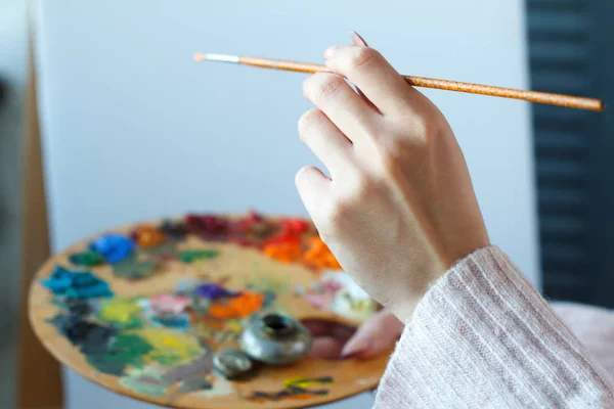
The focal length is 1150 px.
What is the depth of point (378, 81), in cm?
60.4
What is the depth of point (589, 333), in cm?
84.1
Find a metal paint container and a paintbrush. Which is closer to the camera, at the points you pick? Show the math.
Metal paint container: at (275, 339), depth ≈ 75.5 cm
Paintbrush: at (419, 81), depth ≈ 62.1 cm
Comparison: 62.1 < 75.5
Answer: paintbrush
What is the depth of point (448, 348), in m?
0.605
